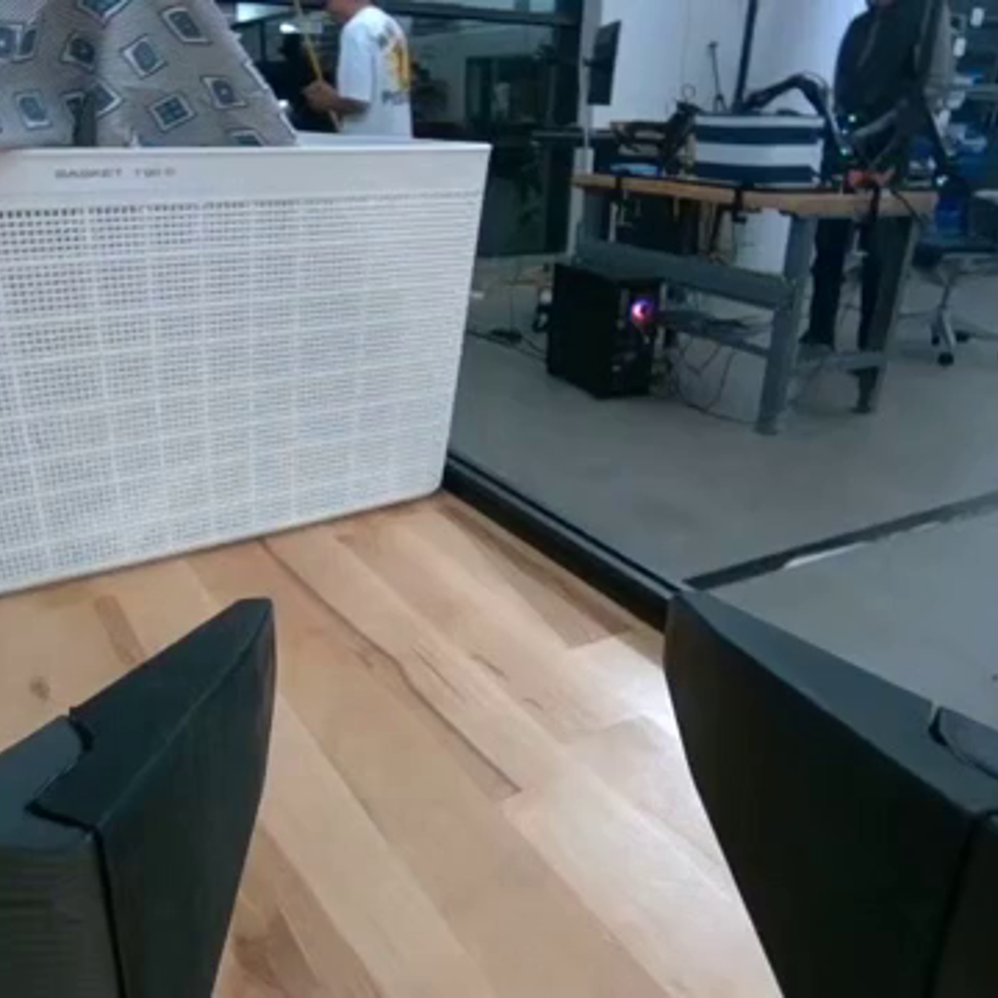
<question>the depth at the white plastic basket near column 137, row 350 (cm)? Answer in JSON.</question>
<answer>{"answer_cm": 44.7}</answer>
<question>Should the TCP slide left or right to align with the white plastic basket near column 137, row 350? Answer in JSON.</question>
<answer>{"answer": "left"}</answer>
